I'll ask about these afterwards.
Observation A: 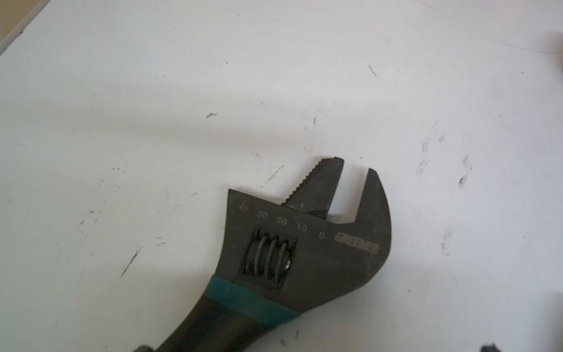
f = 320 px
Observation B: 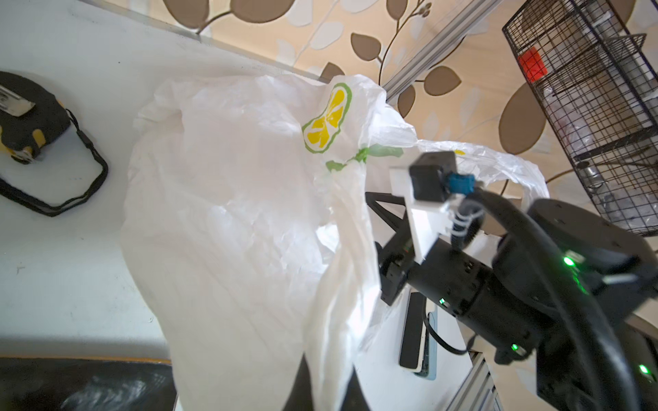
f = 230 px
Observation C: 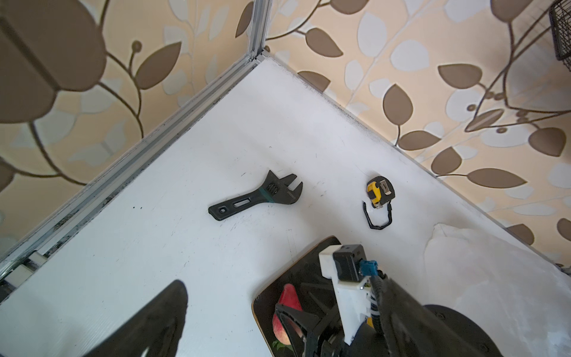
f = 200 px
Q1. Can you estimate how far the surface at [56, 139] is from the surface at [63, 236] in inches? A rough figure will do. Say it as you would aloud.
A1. Six inches.

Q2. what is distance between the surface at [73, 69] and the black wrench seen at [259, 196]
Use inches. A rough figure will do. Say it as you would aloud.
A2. Twelve inches.

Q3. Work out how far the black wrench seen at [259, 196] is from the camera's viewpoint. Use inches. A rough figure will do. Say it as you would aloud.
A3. Sixteen inches.

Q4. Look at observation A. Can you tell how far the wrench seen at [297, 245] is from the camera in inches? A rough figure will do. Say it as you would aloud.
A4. Six inches.

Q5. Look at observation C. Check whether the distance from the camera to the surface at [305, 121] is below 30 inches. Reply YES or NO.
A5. YES.

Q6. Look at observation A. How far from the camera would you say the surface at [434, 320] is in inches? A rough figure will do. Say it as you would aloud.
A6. Five inches.

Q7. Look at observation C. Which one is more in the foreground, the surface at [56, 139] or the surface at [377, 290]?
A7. The surface at [377, 290].

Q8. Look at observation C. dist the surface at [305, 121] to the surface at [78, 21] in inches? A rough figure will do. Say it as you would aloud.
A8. Seventeen inches.

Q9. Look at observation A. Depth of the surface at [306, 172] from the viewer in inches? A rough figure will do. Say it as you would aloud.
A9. Seven inches.

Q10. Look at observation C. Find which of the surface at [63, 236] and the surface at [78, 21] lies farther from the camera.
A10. The surface at [63, 236].

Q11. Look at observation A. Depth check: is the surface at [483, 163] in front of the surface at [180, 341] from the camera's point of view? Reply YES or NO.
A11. NO.

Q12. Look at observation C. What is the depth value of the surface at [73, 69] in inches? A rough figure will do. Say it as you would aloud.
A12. Ten inches.

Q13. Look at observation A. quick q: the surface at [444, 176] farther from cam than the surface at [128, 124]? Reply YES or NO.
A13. NO.

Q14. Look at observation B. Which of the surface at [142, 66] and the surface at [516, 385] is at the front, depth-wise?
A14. The surface at [142, 66].

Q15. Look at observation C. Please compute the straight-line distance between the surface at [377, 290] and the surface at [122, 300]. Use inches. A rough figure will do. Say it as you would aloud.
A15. Fourteen inches.

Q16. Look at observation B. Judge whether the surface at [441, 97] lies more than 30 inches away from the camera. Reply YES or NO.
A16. NO.

